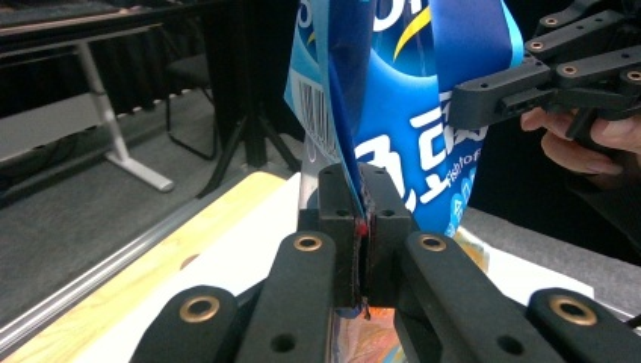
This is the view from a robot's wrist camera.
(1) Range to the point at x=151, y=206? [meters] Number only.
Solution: 1.479
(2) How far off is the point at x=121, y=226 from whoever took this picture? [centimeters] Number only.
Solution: 137.8
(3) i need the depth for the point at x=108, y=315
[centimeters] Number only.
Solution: 41.9
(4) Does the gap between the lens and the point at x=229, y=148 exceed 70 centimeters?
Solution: Yes
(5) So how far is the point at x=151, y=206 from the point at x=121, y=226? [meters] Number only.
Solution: 0.148
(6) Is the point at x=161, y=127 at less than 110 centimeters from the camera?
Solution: No
